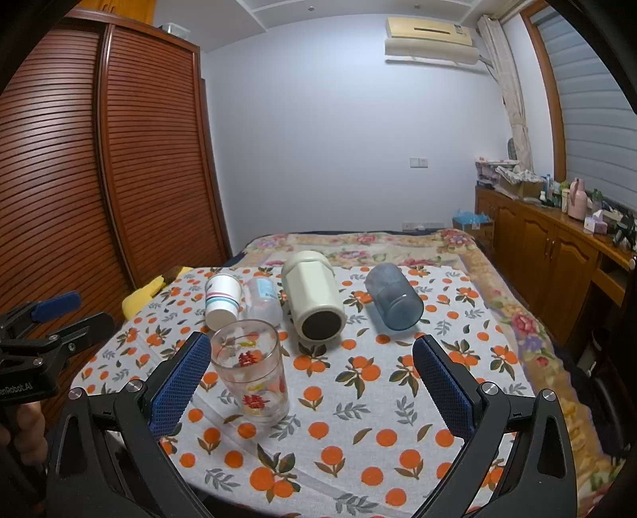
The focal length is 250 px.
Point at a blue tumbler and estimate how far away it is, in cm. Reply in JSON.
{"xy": [399, 305], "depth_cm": 31.3}
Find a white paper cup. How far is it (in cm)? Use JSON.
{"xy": [222, 288], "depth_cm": 38.3}
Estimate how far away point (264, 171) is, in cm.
221.3
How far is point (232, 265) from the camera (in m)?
1.24
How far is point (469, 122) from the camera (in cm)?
164.8
